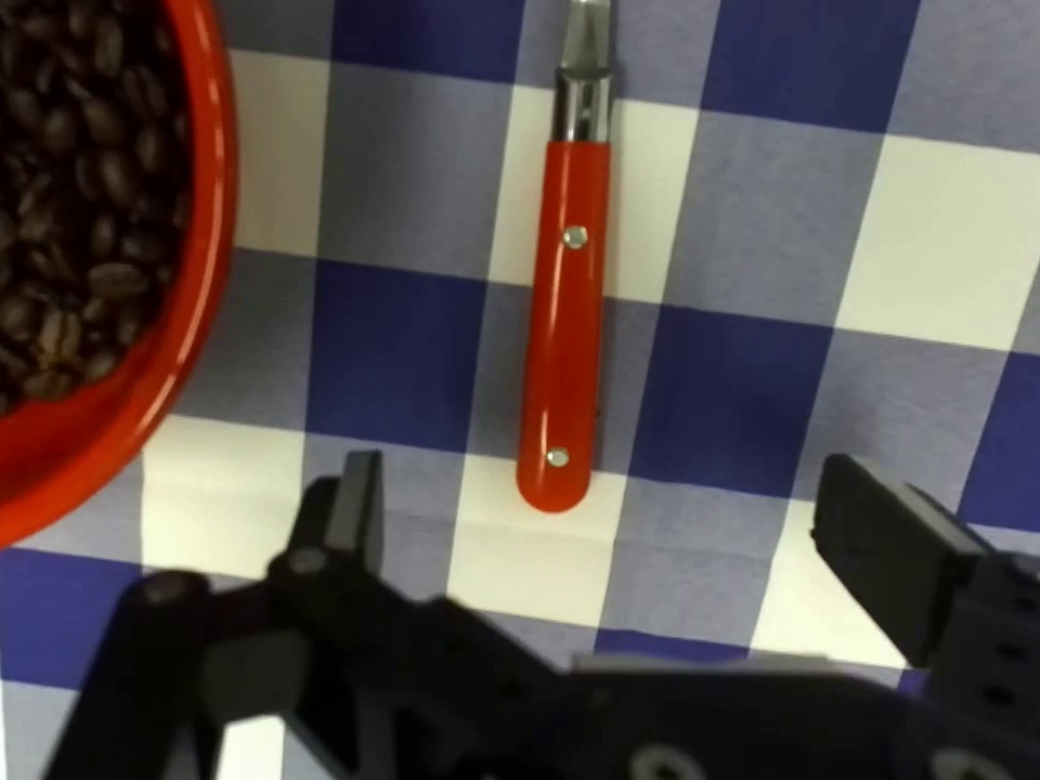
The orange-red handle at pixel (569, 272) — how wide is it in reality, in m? 0.016 m
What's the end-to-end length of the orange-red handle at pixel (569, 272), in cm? 8.5 cm
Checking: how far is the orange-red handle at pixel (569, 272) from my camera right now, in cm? 17.4 cm
